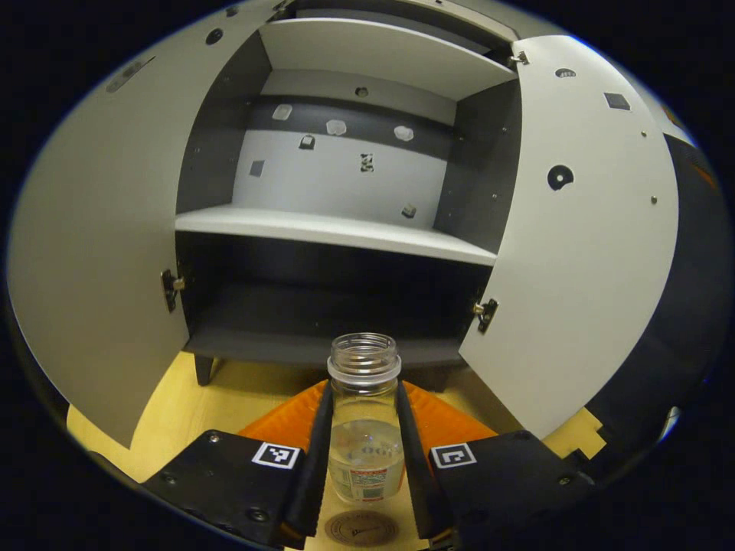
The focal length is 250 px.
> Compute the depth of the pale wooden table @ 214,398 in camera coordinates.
roughly 32.0 centimetres
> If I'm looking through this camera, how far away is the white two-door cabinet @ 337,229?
roughly 29.1 centimetres
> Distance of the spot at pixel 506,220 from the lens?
roughly 32.3 centimetres
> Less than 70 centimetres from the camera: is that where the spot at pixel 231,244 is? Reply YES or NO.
YES
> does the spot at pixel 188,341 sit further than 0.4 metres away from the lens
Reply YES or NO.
NO
